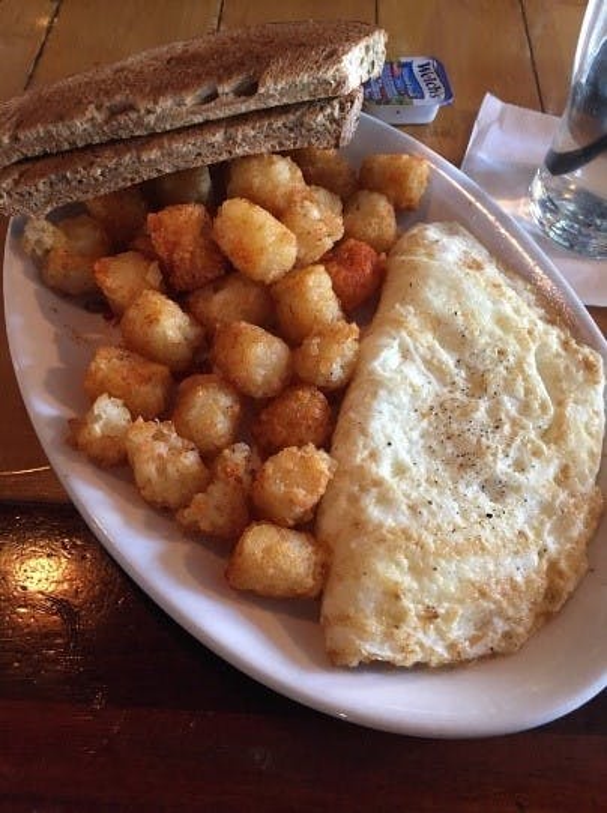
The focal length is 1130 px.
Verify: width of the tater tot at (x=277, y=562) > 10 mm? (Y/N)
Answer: Y
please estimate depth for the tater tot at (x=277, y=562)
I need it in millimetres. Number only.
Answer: 352
